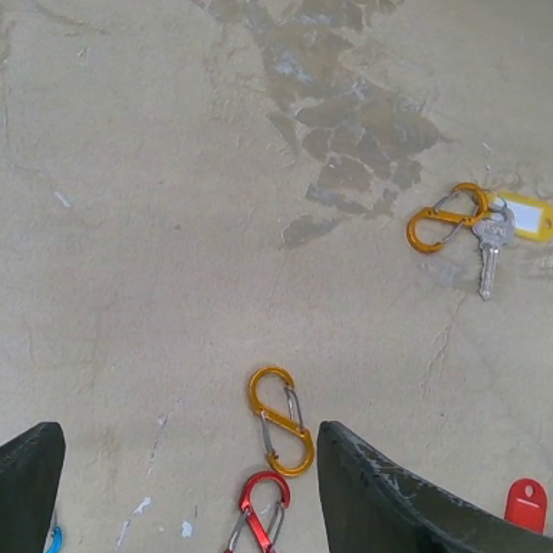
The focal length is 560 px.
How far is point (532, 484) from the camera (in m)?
0.285
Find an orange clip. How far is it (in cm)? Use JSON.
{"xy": [434, 213], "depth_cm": 29.2}
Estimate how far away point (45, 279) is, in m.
0.245
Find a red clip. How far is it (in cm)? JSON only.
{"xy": [267, 536], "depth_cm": 24.8}
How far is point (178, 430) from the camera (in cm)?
24.9
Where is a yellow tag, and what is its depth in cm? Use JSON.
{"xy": [536, 217], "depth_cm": 30.8}
